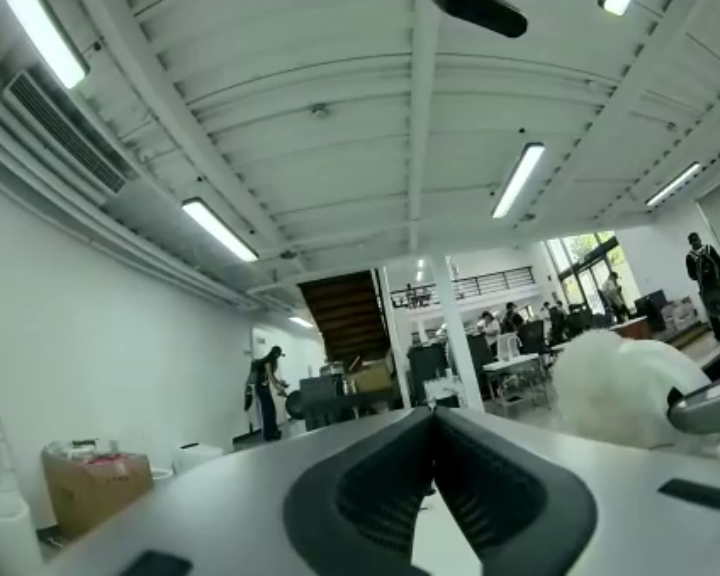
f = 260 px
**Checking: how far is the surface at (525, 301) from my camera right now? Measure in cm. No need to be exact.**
That's 482 cm.

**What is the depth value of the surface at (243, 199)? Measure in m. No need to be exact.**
I'd estimate 2.39 m.

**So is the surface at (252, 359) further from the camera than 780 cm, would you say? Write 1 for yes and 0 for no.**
0

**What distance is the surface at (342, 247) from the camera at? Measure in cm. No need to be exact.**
Roughly 379 cm from the viewpoint.

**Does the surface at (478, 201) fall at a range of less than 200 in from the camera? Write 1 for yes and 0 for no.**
1

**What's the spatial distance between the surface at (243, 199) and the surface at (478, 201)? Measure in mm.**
Looks like 2694 mm.

